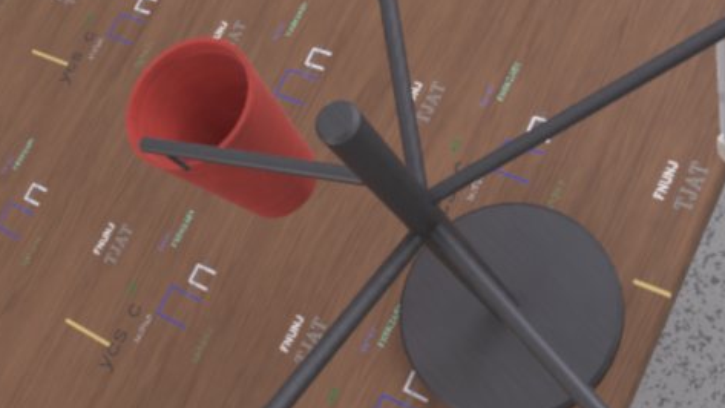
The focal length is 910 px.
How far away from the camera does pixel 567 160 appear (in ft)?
1.969

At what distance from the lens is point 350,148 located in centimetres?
33.0

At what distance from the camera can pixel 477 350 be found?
0.564 metres

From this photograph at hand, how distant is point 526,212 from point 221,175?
0.692 ft

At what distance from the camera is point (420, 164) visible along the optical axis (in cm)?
41.6

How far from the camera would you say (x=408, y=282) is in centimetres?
59.6

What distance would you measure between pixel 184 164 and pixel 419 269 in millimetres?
203

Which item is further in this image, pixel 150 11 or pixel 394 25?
pixel 150 11

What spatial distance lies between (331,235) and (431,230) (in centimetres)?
23.7

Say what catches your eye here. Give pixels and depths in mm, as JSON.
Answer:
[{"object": "cup", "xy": [206, 112], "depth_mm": 526}]

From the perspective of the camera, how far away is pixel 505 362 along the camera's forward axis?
0.555 m

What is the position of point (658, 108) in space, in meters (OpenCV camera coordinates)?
(0.192, -0.062, 0.590)

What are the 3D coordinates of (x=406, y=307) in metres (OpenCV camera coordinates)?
(0.029, 0.067, 0.590)

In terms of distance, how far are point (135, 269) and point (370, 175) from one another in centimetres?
39.1

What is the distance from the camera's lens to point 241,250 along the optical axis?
0.667m

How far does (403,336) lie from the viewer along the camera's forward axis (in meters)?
0.584
